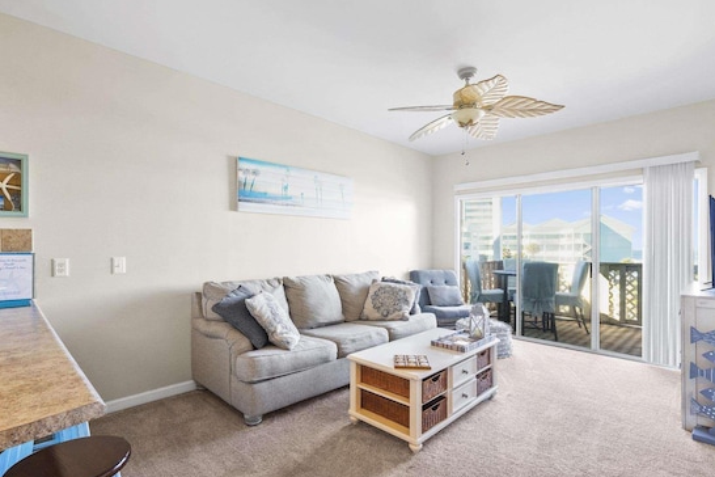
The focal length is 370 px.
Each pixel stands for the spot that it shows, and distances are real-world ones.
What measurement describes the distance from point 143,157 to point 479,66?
103 inches

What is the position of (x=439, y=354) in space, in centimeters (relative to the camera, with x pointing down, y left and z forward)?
(79, -56, 253)

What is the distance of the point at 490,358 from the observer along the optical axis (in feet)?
9.52

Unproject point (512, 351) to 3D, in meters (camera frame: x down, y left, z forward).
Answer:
(1.25, -1.71, 4.11)

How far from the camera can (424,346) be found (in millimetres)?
2731

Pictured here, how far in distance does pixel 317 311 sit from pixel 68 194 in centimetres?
205

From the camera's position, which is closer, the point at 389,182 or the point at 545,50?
the point at 545,50

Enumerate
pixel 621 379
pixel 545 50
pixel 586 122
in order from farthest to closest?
pixel 586 122
pixel 621 379
pixel 545 50

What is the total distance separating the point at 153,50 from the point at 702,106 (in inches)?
188

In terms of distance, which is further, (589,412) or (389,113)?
(389,113)

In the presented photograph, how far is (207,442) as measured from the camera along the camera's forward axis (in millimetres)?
2237

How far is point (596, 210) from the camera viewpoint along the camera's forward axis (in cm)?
418

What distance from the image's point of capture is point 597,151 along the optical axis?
4117mm

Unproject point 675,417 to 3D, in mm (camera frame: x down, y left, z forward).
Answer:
(1234, -2191, 2570)

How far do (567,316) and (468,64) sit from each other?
3176 millimetres

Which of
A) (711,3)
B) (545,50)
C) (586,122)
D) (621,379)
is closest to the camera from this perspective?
(711,3)

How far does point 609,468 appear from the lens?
2000 millimetres

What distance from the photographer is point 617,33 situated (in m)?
2.42

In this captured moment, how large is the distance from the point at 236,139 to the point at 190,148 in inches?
17.1

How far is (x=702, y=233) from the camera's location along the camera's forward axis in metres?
3.54

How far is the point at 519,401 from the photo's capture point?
2.83m

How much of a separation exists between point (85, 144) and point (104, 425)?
6.15ft

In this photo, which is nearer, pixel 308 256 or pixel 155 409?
pixel 155 409
